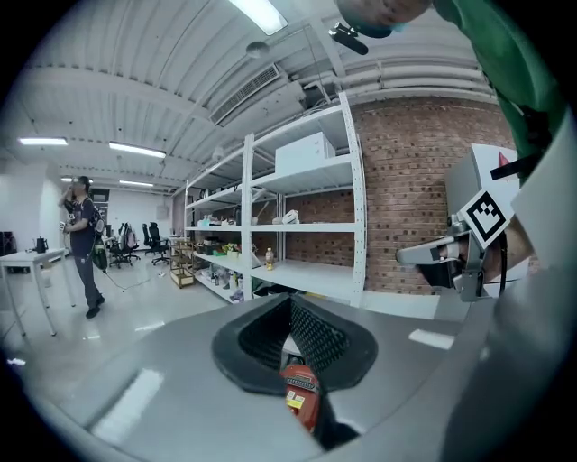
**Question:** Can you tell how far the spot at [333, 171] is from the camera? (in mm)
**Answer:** 924

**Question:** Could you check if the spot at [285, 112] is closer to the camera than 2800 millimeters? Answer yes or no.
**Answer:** yes

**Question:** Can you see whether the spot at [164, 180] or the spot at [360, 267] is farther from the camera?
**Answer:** spot at [164, 180]

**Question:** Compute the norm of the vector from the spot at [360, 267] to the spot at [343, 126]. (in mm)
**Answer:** 1104

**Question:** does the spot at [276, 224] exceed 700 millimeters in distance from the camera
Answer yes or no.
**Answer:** yes

